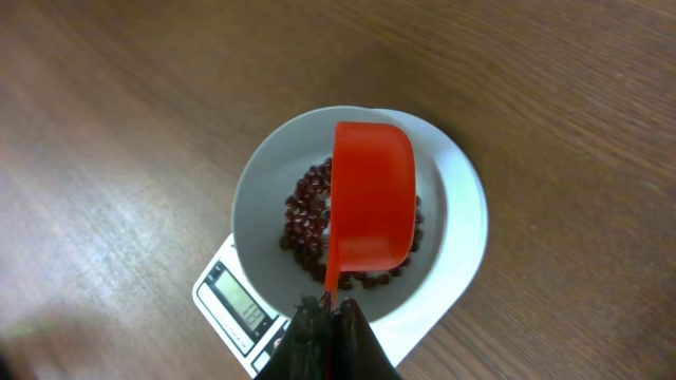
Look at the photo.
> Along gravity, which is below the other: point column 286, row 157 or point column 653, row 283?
Of point column 286, row 157 and point column 653, row 283, point column 653, row 283 is lower.
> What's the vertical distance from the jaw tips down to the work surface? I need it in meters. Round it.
To bring its tips level with the work surface, the hand must descend 0.16 m.
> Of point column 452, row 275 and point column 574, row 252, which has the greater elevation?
The one that's higher is point column 452, row 275.
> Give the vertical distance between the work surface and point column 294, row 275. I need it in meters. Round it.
Measured up from the work surface, point column 294, row 275 is at 0.06 m.
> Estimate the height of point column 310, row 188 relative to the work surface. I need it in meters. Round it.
Measured up from the work surface, point column 310, row 188 is at 0.05 m.
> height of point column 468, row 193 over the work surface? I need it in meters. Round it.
Relative to the work surface, the height of point column 468, row 193 is 0.04 m.
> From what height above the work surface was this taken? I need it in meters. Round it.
The lens's height over the work surface is 0.26 m.
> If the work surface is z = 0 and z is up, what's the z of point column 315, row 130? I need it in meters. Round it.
Relative to the work surface, the height of point column 315, row 130 is 0.07 m.
